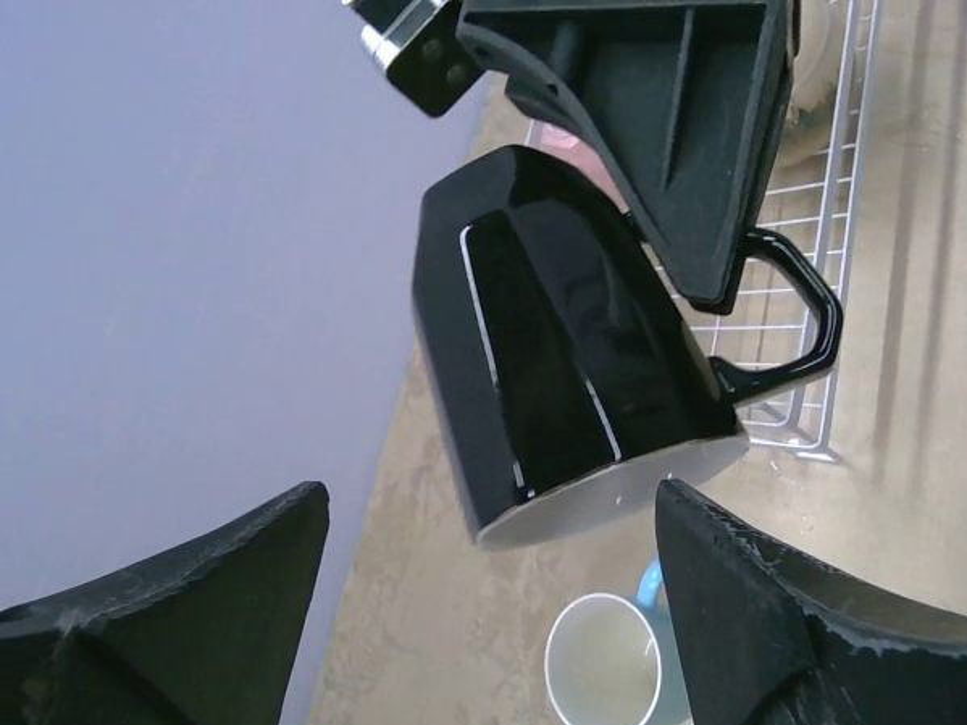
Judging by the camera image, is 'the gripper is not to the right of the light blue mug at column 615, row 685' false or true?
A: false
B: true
B
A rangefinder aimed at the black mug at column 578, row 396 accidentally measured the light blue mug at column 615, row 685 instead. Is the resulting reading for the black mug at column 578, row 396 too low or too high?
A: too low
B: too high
B
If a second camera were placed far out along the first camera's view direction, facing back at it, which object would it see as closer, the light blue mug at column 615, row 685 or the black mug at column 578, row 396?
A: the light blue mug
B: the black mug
A
